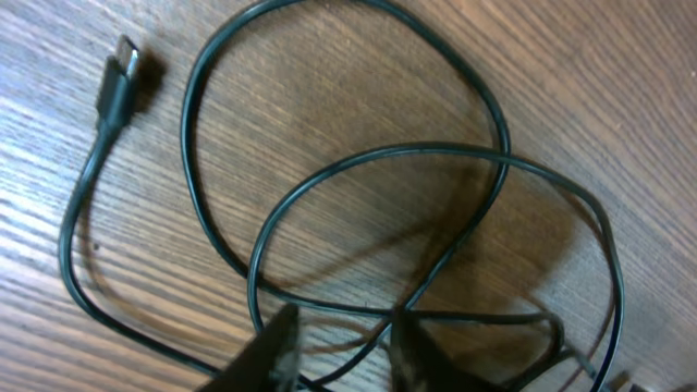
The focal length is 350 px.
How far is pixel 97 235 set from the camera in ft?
0.38

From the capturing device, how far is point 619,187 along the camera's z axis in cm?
15.1

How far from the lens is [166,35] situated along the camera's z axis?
3.84 inches

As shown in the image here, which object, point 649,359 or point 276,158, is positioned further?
point 649,359

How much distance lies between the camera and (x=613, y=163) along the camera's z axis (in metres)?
0.14

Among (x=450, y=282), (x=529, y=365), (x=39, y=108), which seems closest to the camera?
(x=39, y=108)

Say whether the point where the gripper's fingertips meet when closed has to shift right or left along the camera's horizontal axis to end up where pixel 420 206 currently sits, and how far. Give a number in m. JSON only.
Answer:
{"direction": "right", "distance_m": 0.028}

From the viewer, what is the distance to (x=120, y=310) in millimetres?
128

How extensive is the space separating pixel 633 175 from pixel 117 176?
198 mm

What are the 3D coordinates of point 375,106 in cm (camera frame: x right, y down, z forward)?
(0.8, -3.0, 11.6)

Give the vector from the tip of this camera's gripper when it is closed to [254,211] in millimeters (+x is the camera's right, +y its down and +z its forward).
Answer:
(-32, -29, 28)

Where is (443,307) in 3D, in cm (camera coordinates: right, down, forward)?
(4.2, 5.0, 15.8)

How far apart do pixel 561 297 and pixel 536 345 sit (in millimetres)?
31

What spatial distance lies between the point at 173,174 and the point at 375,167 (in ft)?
0.22

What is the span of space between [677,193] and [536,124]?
0.09 m

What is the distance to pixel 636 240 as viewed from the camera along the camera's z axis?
0.17m

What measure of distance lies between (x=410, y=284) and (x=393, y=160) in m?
0.06

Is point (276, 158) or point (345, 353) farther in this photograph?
point (345, 353)

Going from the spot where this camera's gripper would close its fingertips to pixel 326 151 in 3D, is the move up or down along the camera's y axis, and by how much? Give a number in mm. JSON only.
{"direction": "up", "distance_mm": 49}

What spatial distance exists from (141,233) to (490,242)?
13.3cm

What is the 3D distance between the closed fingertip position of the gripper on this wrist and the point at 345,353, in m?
0.07

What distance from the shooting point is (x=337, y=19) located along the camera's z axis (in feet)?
0.34

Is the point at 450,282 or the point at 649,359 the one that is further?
the point at 649,359

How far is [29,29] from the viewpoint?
9.1 centimetres

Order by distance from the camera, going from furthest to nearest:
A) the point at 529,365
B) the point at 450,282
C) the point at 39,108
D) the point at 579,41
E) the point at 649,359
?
the point at 649,359 > the point at 529,365 > the point at 450,282 > the point at 579,41 > the point at 39,108

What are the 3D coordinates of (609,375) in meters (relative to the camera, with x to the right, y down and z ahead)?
(0.153, 0.104, 0.205)

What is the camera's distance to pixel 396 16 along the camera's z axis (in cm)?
10.7
